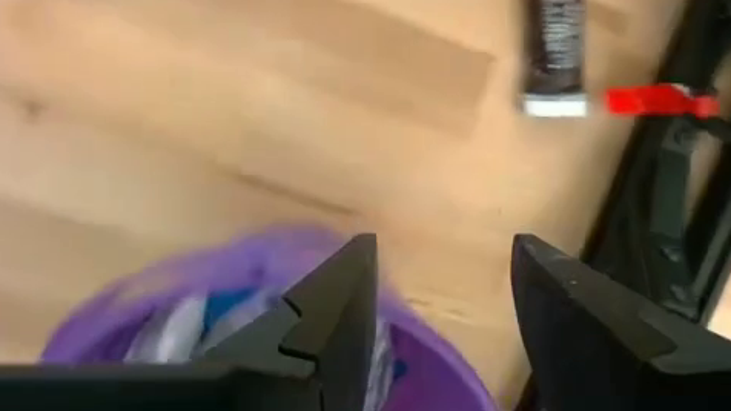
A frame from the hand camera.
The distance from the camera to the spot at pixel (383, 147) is 24.1 cm.
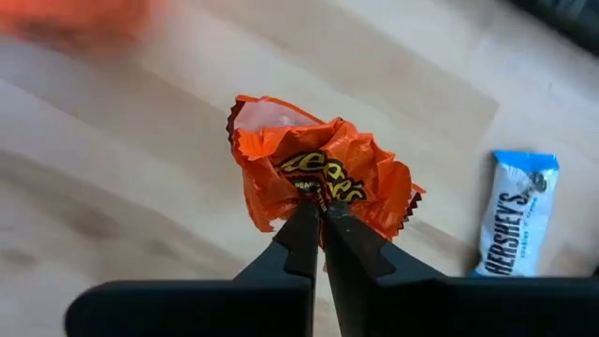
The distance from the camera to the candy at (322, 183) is 11.1 cm.
